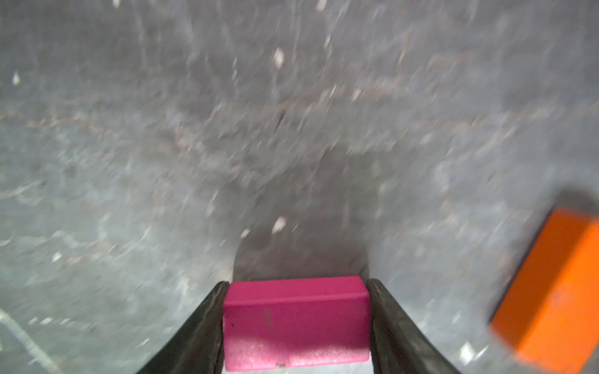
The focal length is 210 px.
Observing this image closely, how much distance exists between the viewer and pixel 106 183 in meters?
0.10

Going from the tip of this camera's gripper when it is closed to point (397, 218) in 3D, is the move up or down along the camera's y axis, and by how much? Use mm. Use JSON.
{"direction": "up", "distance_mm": 34}

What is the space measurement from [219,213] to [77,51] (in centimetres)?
8.7

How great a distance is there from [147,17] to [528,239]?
0.612 ft

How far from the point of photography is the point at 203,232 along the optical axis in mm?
97

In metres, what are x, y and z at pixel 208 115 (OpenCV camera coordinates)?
(-0.039, -0.026, 0.090)

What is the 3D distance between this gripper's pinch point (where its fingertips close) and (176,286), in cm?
5.9

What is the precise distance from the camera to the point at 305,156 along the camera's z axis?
0.299 ft

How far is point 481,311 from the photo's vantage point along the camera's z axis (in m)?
0.10

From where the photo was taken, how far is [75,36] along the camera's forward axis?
0.288 ft

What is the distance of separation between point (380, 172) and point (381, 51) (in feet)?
0.15

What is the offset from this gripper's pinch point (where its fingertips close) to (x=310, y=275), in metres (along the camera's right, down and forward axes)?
(0.006, -0.008, 0.002)

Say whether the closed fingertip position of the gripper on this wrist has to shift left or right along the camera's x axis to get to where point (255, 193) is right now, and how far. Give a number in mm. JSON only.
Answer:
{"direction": "left", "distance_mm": 20}

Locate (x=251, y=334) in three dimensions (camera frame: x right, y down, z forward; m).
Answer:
(-0.018, 0.058, 0.083)

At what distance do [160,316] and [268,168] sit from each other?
0.09 metres

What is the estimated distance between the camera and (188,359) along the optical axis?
0.197 ft

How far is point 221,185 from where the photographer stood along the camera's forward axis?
9.4 cm

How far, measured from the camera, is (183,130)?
91 millimetres

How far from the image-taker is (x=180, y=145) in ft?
0.30

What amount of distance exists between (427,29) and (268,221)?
0.325 feet

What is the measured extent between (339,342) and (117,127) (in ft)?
0.42

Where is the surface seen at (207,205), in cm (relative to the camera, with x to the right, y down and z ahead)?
(-4.1, 1.1, 9.5)
